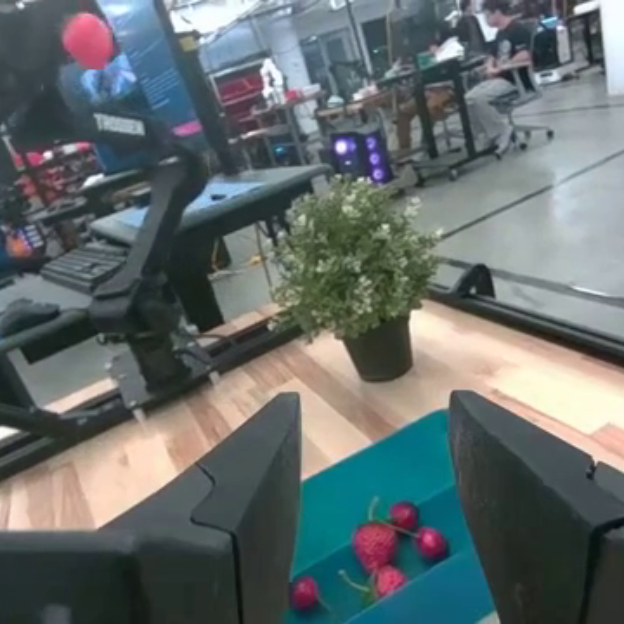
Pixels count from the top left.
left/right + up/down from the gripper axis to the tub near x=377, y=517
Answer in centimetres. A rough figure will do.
right: 3, then down: 24
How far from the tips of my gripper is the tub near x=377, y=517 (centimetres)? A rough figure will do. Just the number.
35
